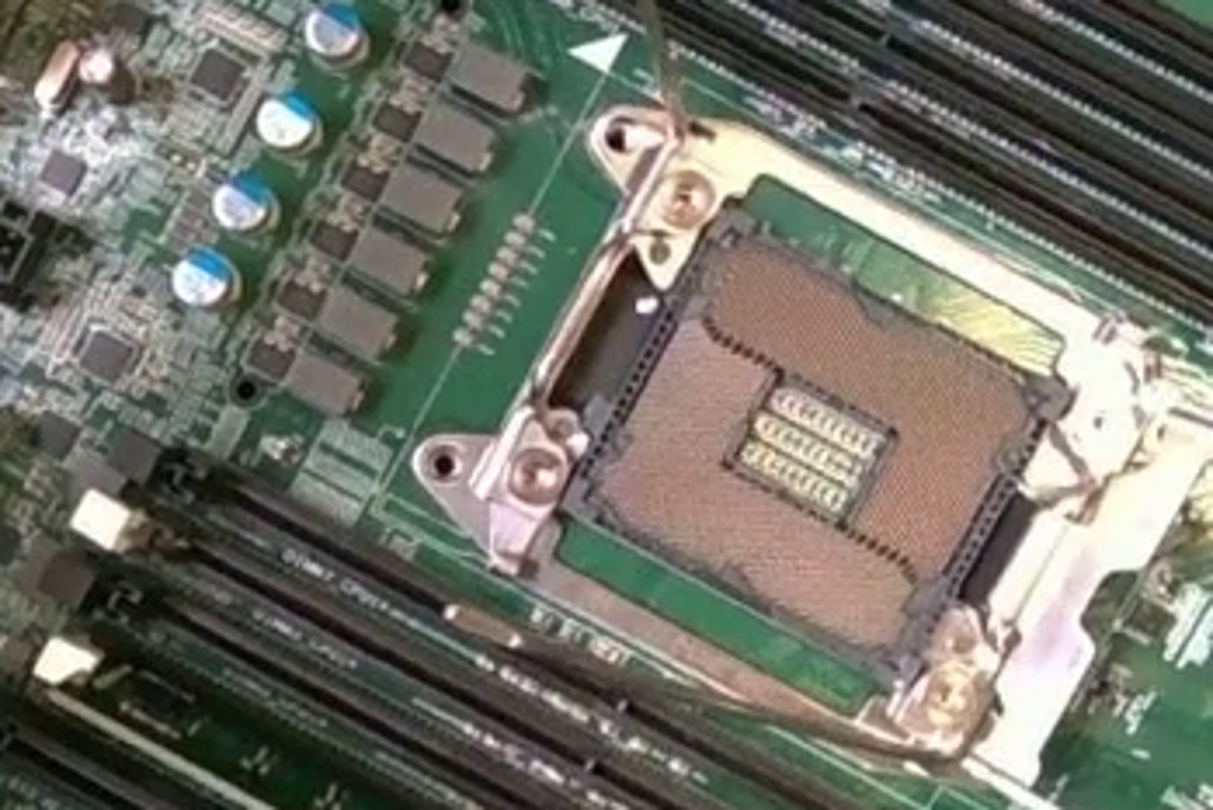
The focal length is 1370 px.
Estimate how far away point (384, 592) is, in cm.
20.8
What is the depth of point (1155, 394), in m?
0.204
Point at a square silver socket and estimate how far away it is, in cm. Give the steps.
Location: (804, 436)
Opposite edges: (693, 678), (940, 227)
Size in the image = √((940 - 693)² + (678 - 227)²) = 514 px
True size ≈ 7.8 cm
Distance from the camera = focal length · true size / size in the image = 1370 · 7.8 / 514 = 20.8 cm
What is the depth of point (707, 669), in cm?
21.0
